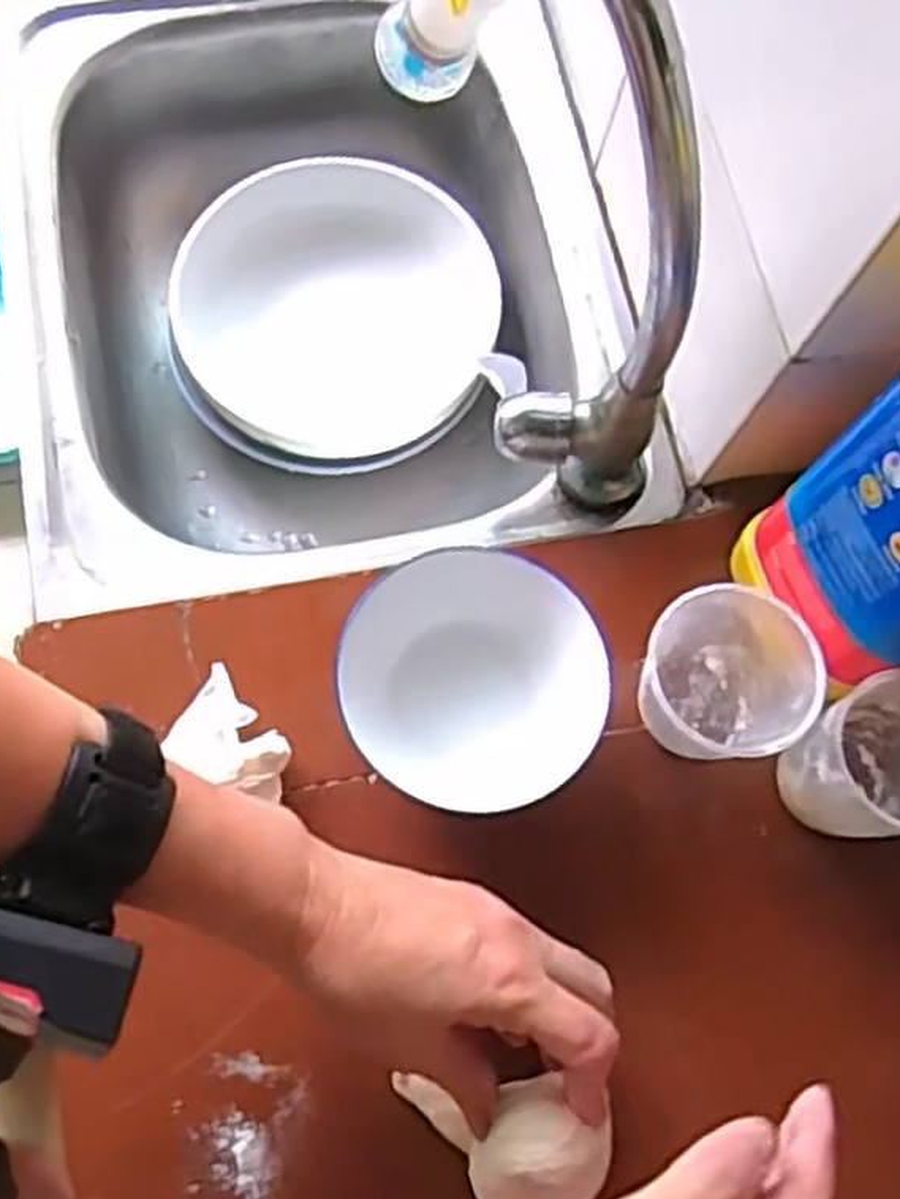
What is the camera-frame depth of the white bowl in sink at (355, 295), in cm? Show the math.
Edge pixels: (167, 312), (501, 312)
Physical size across the view ~ 20.3 cm
Size in pixels = 501 - 167 = 334 px
Focal length ~ 1090 px
Distance = focal length * physical size / size in pixels = 1090 * 20.3 / 334 = 66.2 cm
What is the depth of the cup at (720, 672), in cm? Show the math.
Edge pixels: (639, 675), (827, 675)
Physical size across the view ~ 8.2 cm
Size in pixels = 827 - 639 = 188 px
Distance = focal length * physical size / size in pixels = 1090 * 8.2 / 188 = 47.5 cm
